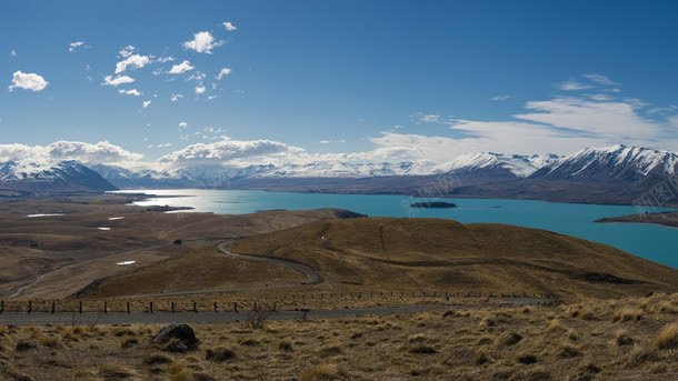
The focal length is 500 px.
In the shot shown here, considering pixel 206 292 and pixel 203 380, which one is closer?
pixel 203 380

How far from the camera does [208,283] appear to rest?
78500 mm

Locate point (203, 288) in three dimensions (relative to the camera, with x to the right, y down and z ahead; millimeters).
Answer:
(-20226, 14649, 74750)

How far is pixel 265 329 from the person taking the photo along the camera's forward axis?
29.2 m

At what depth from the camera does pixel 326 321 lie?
1341 inches

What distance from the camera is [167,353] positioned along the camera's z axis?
68.9ft

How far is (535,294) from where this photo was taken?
68.6 meters

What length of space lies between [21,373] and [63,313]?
2474cm

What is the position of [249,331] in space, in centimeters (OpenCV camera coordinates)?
(-511, 807, 2853)

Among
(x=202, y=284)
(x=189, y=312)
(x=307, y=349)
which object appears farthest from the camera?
(x=202, y=284)

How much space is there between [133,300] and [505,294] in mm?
46163

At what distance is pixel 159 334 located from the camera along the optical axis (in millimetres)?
23203

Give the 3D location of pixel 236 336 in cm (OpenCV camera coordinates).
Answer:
(-557, 789, 2703)

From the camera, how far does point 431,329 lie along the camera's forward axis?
84.5ft

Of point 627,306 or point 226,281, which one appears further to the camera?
point 226,281

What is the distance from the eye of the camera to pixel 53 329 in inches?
1069

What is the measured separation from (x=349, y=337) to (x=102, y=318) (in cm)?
2149

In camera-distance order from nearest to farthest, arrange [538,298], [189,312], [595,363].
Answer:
[595,363], [189,312], [538,298]

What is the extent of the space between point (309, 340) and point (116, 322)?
16.3 metres

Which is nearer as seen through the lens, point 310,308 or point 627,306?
point 627,306

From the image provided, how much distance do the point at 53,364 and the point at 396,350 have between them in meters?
13.2

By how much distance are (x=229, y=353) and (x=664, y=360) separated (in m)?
15.6

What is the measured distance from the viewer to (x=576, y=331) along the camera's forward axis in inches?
778
